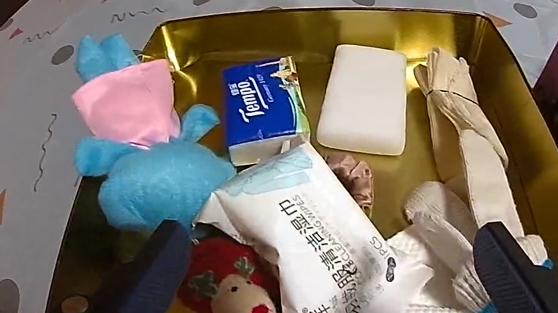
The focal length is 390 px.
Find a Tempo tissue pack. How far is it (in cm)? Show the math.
Location: (261, 109)
Endpoints: (223, 119), (303, 101)
Size in pixels = sqrt((303 - 223)^2 + (119 - 101)^2) = 82 px
Physical size ≈ 5.4 cm
Depth = focal length * physical size / size in pixels = 390 * 5.4 / 82 = 25.7 cm
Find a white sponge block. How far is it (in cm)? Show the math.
Location: (365, 99)
Endpoints: (325, 94), (406, 105)
Size in pixels = sqrt((406 - 325)^2 + (105 - 94)^2) = 82 px
Physical size ≈ 5.7 cm
Depth = focal length * physical size / size in pixels = 390 * 5.7 / 82 = 27.1 cm
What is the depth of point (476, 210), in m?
0.192
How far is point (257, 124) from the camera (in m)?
0.244
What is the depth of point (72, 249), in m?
0.167
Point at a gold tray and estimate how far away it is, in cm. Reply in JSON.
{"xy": [518, 77], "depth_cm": 25.5}
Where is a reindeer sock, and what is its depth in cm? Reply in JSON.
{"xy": [245, 312], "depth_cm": 15.7}
